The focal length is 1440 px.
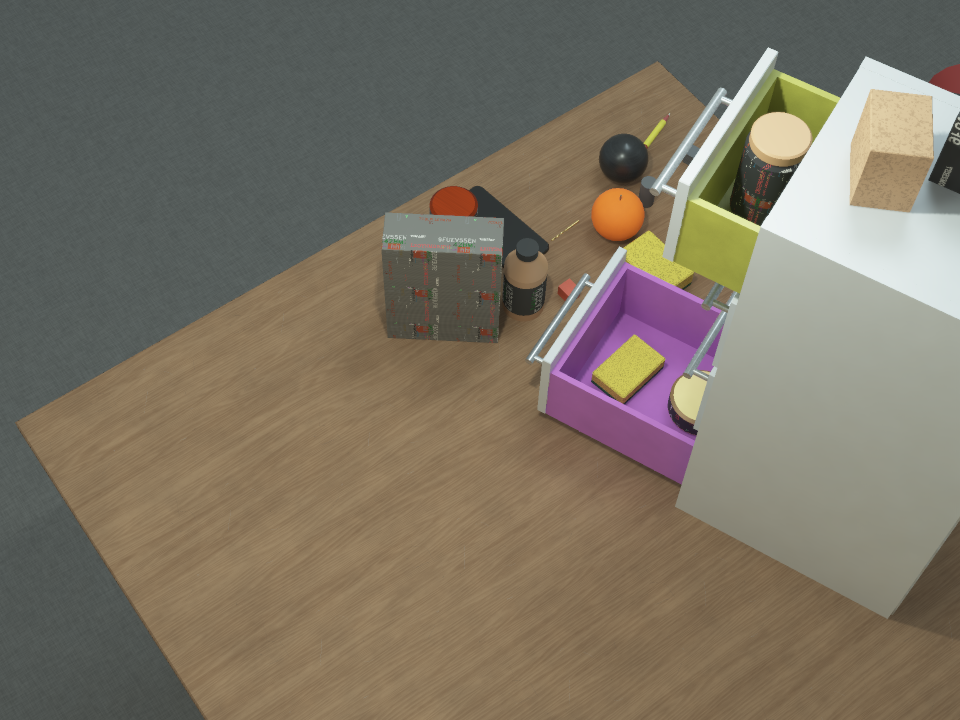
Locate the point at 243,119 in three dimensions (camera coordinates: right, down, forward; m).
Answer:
(-0.553, -0.562, 3.370)

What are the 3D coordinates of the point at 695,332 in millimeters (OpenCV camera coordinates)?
(290, -37, 1940)

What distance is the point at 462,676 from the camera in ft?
5.719

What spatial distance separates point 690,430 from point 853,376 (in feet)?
1.504

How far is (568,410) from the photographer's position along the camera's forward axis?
1.876 metres

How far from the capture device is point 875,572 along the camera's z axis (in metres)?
1.720

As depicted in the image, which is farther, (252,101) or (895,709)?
(252,101)

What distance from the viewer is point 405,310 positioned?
193.0 cm

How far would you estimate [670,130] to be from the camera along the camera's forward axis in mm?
2194

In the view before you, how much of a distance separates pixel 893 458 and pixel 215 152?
84.98 inches

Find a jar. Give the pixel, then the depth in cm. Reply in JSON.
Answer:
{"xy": [768, 164], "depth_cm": 143.8}

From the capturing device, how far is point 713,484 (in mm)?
1767

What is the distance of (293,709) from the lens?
1.718 metres

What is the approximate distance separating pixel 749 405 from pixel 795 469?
0.357ft

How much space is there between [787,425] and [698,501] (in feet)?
0.888

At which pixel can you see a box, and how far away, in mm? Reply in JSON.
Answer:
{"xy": [442, 276], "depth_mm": 1857}

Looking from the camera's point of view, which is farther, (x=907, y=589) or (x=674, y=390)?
(x=674, y=390)

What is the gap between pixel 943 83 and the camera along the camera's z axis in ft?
6.270

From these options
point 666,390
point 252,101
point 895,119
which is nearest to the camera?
point 895,119
